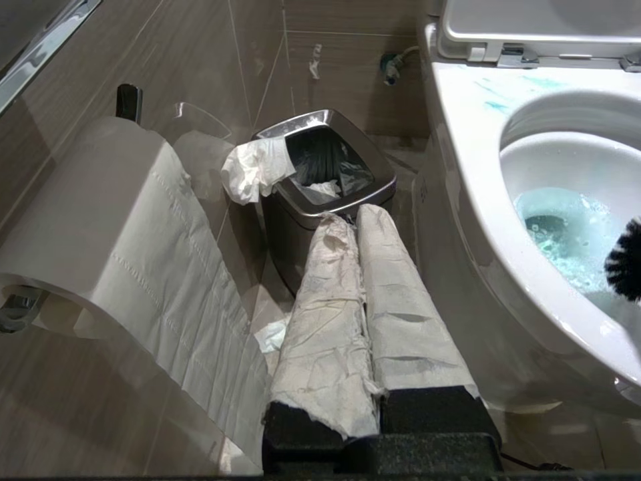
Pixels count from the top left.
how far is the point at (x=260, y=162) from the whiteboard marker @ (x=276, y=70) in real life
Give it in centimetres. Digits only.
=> Whiteboard marker not visible
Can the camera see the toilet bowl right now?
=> Yep
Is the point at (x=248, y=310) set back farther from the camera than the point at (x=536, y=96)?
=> Yep
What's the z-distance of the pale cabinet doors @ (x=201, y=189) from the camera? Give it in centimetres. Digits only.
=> Pale cabinet doors not visible
